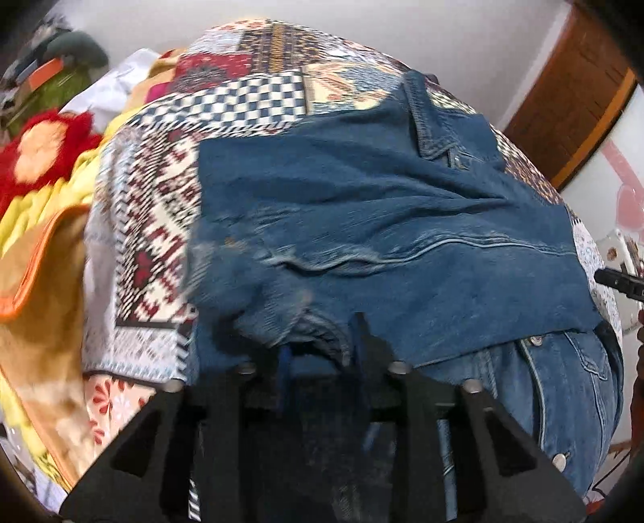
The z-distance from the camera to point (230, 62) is 335mm.
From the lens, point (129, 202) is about 179mm away.
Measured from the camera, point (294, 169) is 182mm away.
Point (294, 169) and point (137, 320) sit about 175mm from each other.
